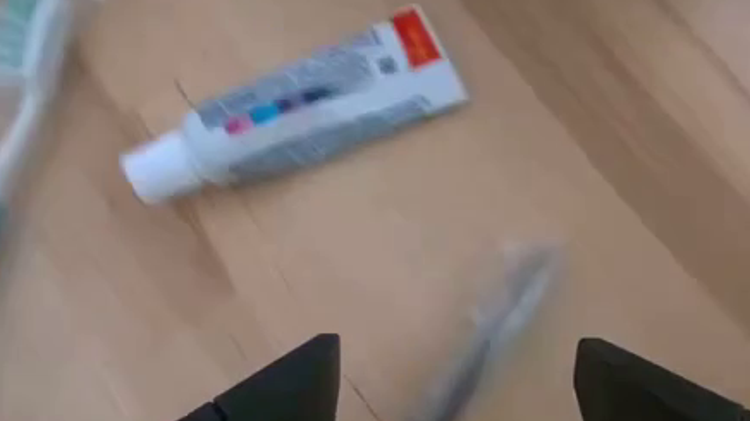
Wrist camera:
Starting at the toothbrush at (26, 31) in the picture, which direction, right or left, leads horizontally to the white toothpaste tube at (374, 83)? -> Right.
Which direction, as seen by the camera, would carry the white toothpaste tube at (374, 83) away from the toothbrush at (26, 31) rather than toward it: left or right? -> Right.
